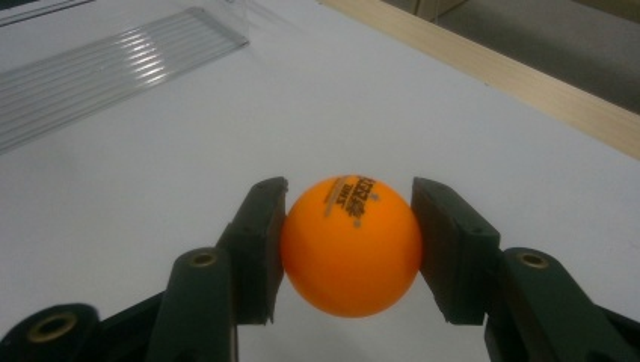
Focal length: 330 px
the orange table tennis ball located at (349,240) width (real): 3.3 cm
